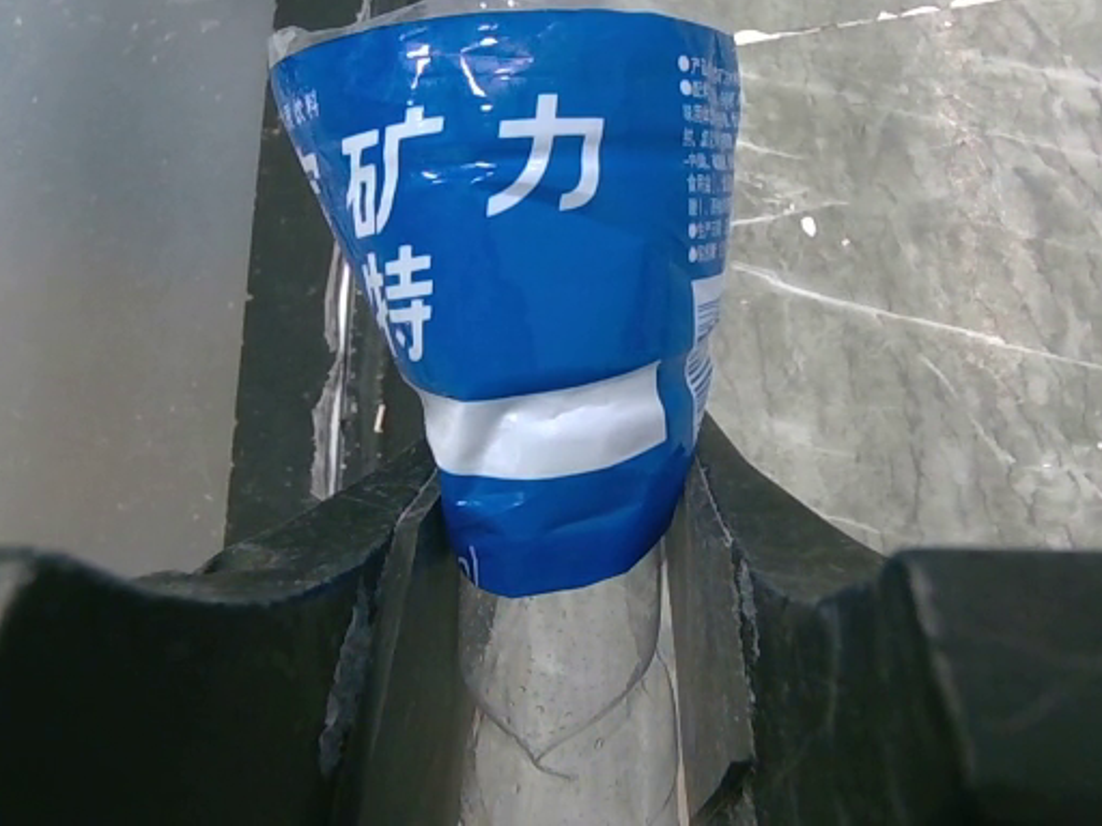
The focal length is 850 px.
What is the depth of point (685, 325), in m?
0.10
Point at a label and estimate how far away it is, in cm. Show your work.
Location: (521, 171)
Endpoints: (481, 14), (675, 502)
Size in the image = √((675 − 481)² + (502 − 14)²) = 525 px
True size ≈ 5.8 cm
Distance from the camera = focal length × true size ÷ size in the image = 850 × 5.8 ÷ 525 = 9.4 cm
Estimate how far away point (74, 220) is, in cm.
43.2
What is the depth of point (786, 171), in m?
0.33
